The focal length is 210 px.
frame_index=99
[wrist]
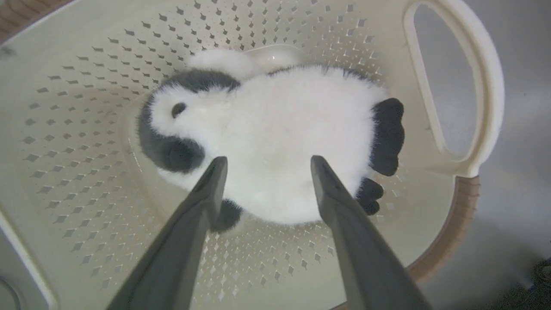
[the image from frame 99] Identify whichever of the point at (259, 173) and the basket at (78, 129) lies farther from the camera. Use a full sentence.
Of the point at (259, 173) and the basket at (78, 129), the more remote from the camera is the basket at (78, 129).

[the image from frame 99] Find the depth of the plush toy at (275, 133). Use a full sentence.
The plush toy at (275, 133) appears at a camera distance of 0.144 m.

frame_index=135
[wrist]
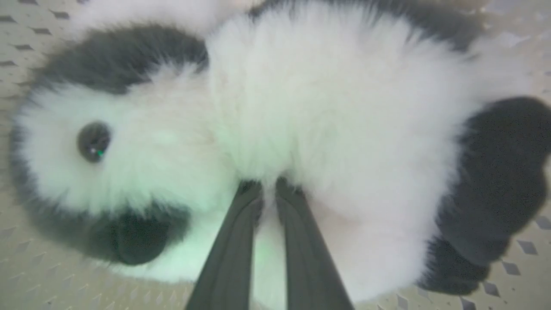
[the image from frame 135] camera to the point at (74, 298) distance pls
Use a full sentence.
The point at (74, 298) lies at roughly 0.134 m from the camera.

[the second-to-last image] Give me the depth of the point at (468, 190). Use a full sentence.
The point at (468, 190) appears at a camera distance of 0.123 m.

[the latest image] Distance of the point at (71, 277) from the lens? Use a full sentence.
The camera is separated from the point at (71, 277) by 0.141 m.

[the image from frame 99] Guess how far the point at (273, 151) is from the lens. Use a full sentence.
From where the picture was taken, the point at (273, 151) is about 0.145 m away.

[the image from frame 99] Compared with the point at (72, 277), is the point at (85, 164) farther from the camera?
Yep.

